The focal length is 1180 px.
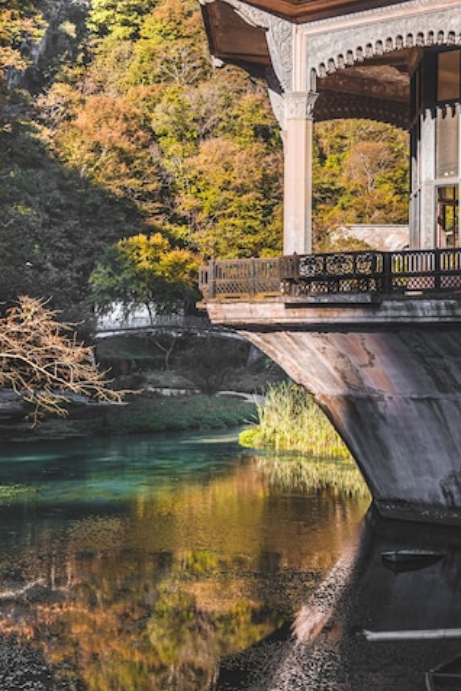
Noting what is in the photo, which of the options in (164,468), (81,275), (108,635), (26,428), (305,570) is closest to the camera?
(108,635)

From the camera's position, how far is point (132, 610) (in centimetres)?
1702

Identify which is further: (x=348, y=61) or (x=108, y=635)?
(x=348, y=61)

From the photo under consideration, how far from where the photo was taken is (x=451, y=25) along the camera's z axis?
825 inches

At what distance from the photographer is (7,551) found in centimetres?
2116

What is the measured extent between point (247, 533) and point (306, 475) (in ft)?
27.4

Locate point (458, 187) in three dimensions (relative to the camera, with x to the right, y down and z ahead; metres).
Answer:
(4.37, -3.02, 22.45)

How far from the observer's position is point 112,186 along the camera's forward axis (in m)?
54.4

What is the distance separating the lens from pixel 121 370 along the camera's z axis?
5548 cm

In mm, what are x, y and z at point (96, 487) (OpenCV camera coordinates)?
(-3311, 3506, 29139)

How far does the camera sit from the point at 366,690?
1314 cm

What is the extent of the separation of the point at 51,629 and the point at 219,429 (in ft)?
92.8

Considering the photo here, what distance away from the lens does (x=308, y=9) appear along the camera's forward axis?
22859 millimetres

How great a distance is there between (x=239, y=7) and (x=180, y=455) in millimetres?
16388

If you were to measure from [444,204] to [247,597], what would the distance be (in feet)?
30.2

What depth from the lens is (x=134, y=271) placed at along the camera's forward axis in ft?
171

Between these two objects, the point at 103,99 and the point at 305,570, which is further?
the point at 103,99

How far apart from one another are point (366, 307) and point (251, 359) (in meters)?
37.5

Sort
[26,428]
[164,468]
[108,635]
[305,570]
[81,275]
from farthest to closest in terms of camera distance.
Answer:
[81,275] > [26,428] > [164,468] > [305,570] > [108,635]

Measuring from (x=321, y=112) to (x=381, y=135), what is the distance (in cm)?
2594

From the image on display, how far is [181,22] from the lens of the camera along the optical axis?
61.1 metres

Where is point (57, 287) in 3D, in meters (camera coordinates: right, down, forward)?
(-6.79, -2.27, 46.04)

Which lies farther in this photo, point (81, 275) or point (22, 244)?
point (81, 275)
